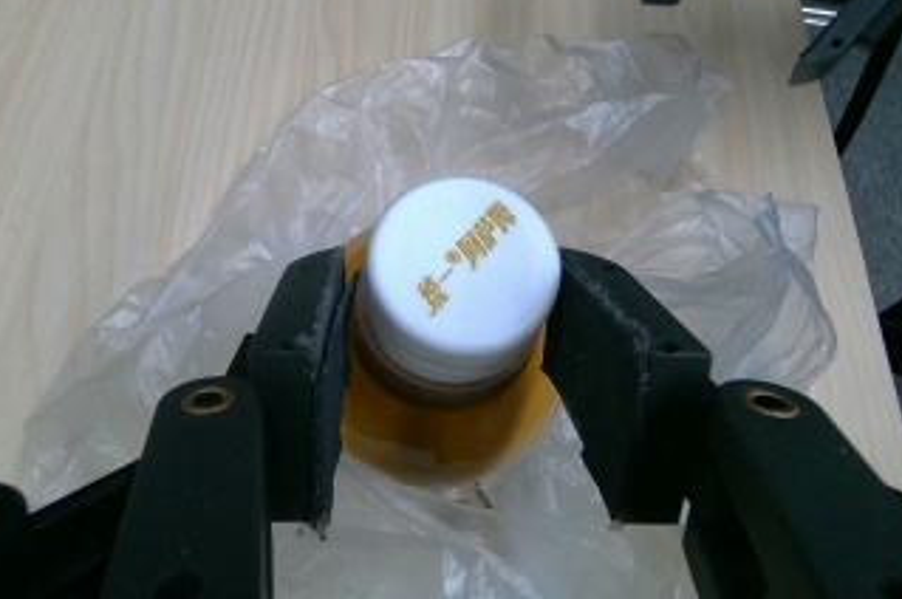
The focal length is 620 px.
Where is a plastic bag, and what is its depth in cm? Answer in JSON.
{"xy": [561, 117], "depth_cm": 26.8}
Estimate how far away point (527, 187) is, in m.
0.278
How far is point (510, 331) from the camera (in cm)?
7.6
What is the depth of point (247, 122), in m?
0.299
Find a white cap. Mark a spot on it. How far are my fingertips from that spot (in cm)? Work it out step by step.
Where the fingertips would meet: pixel (448, 300), depth ≈ 11.4 cm
White cap: pixel (459, 278), depth ≈ 7.7 cm
Forward = object depth - fingertip depth = 7.7 - 11.4 = -3.7 cm
Right of the fingertips ≈ -0.2 cm
Down from the fingertips ≈ -0.5 cm
Total distance = sqrt(forward^2 + right^2 + down^2) = sqrt((-3.7)^2 + (-0.2)^2 + (-0.5)^2) = 3.7 cm
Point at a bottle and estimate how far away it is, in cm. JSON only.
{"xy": [451, 396], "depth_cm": 8.9}
